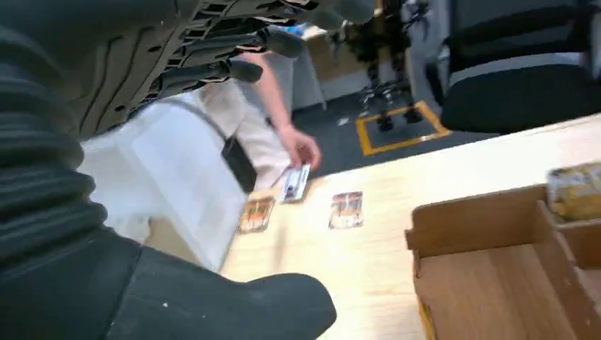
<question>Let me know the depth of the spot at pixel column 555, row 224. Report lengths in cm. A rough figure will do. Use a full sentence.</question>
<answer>From where the picture was taken, the spot at pixel column 555, row 224 is about 22 cm away.</answer>
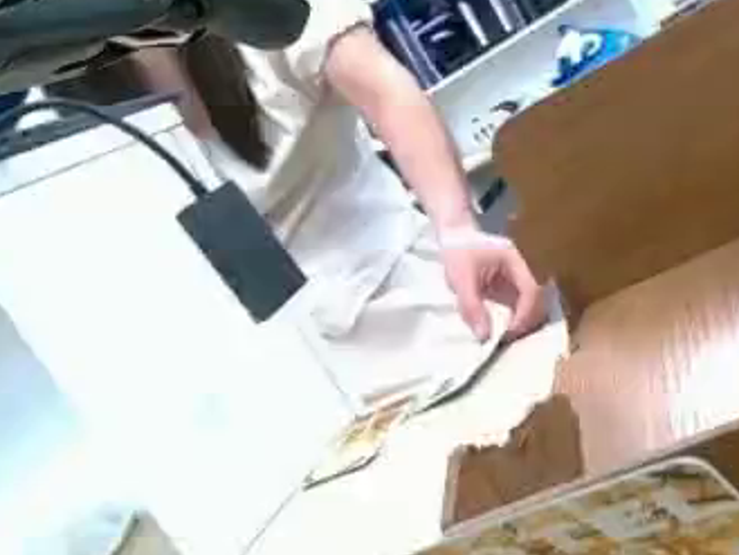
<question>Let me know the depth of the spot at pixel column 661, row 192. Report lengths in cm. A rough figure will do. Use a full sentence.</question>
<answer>From where the picture was taken, the spot at pixel column 661, row 192 is about 27 cm away.</answer>
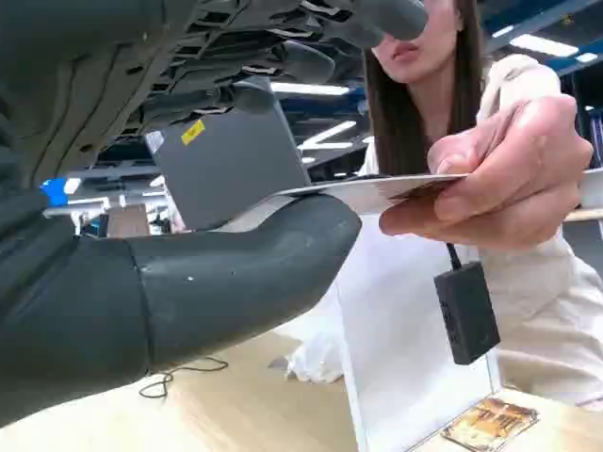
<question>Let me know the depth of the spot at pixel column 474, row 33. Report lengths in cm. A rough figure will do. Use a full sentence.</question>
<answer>From where the picture was taken, the spot at pixel column 474, row 33 is about 59 cm away.</answer>
